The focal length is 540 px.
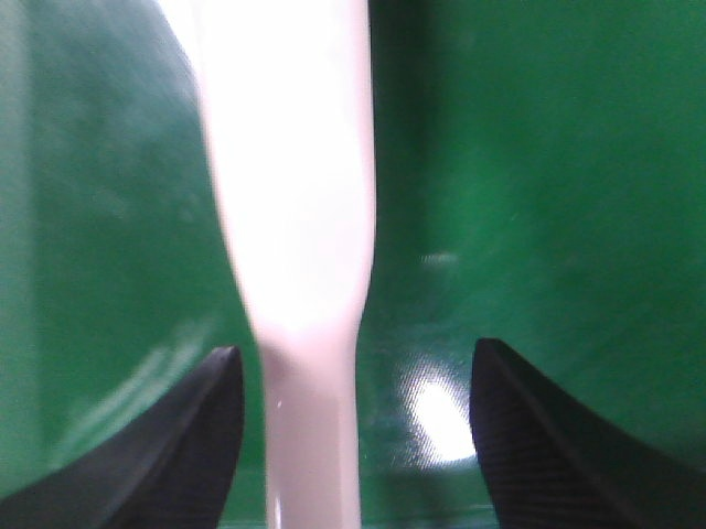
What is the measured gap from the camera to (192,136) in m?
0.186

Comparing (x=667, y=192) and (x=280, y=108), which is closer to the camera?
(x=280, y=108)

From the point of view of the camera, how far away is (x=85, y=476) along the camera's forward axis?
7.0 cm

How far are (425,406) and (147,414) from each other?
14.0cm

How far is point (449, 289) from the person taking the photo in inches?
7.75

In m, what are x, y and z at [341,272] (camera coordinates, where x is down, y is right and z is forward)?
(0.007, -0.003, 0.133)

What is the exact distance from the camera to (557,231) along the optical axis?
18.9 cm

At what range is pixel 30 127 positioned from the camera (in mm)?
189

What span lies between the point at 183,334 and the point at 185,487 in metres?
0.129

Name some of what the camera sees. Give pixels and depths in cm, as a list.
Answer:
- broom handle (291, 219): 12.9 cm

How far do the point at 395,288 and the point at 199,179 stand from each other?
79 mm

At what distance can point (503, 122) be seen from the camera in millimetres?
180

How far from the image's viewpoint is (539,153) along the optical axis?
182 millimetres

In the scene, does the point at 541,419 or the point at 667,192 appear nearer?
the point at 541,419

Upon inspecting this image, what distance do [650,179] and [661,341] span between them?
0.060 metres

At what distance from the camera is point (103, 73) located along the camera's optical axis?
18.2 centimetres

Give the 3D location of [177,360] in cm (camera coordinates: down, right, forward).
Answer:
(4.4, -6.8, 20.9)

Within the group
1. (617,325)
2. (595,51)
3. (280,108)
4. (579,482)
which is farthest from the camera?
(617,325)
